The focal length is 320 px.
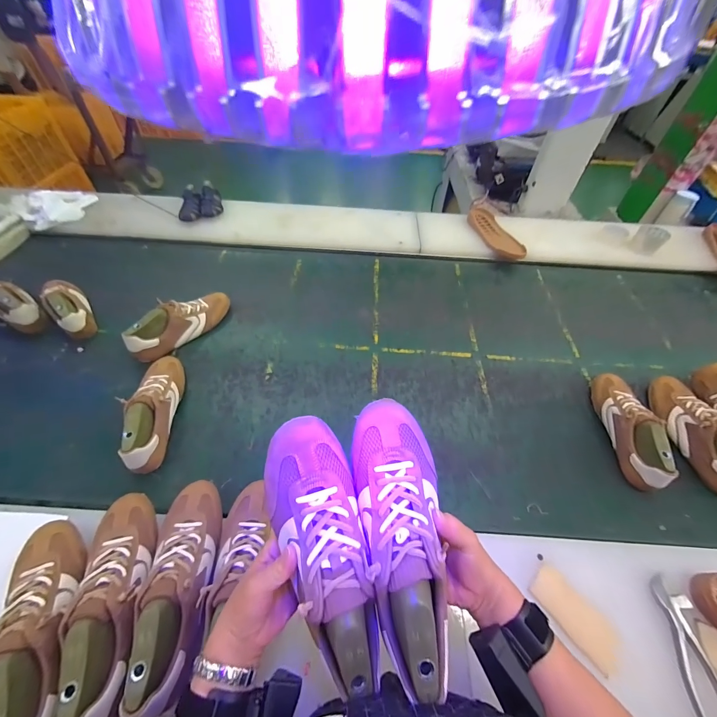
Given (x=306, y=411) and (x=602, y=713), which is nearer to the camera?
(x=602, y=713)

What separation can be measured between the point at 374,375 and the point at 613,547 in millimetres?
547

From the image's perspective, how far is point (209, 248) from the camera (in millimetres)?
1119

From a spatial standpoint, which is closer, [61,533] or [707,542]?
[61,533]

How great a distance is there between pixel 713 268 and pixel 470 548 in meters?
1.430

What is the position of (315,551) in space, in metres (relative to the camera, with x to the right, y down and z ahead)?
(-0.041, 0.181, 0.303)

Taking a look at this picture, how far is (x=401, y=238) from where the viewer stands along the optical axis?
1.130 meters

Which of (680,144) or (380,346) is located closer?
(380,346)

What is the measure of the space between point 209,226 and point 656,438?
1.368 m

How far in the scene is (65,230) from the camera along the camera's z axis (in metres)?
1.140

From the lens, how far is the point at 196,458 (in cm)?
65.7

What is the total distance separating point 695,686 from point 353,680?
0.504 m

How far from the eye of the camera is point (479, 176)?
4.992 feet

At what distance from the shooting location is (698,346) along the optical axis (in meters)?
0.922

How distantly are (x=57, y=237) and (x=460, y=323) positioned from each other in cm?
137.5

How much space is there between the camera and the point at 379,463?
1.122ft

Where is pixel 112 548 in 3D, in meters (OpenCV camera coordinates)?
(-0.356, 0.276, 0.470)

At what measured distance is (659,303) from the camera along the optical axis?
3.439ft

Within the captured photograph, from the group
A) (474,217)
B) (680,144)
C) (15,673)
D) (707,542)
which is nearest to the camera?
(15,673)

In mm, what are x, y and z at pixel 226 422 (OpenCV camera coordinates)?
(-290, 141, 713)

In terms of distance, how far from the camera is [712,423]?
2.159ft

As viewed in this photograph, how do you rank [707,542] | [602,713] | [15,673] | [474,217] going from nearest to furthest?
1. [602,713]
2. [15,673]
3. [707,542]
4. [474,217]

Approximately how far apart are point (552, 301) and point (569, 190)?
0.497m
